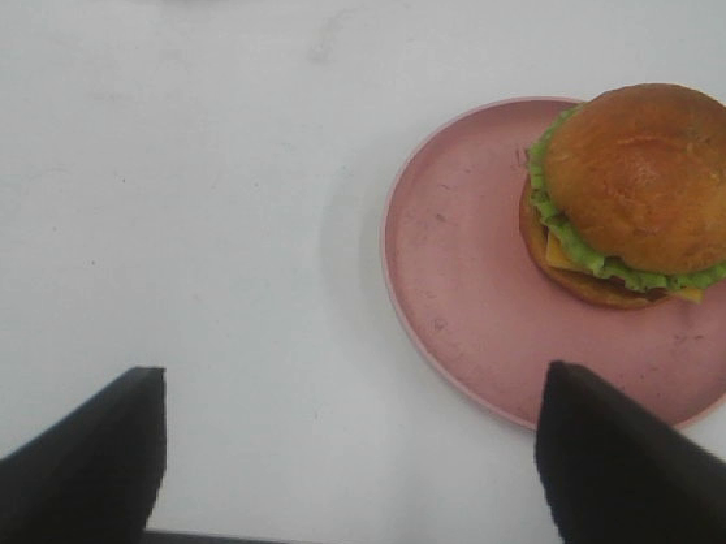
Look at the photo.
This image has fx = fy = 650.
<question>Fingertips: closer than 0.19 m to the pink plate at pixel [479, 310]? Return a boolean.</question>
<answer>False</answer>
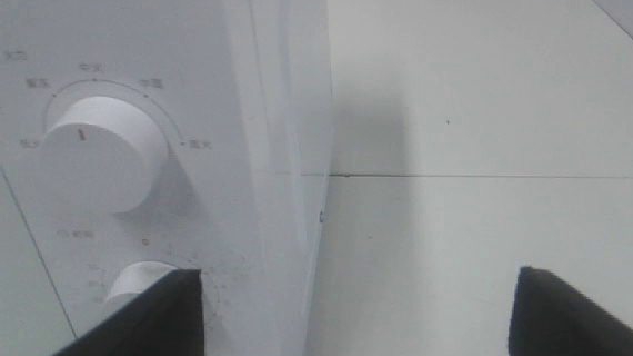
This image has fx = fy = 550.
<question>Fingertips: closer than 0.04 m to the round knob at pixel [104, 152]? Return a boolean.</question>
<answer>False</answer>
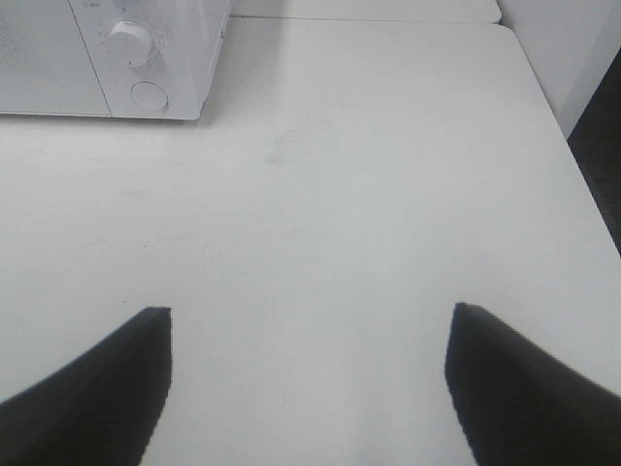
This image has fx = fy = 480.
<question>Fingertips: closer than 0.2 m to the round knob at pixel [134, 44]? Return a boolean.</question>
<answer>False</answer>
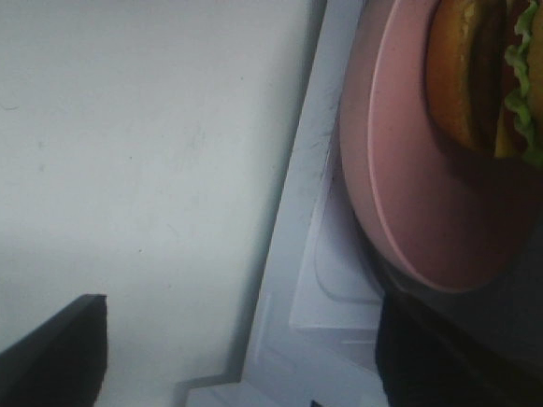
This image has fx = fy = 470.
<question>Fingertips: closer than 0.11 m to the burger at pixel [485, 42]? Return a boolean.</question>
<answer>False</answer>
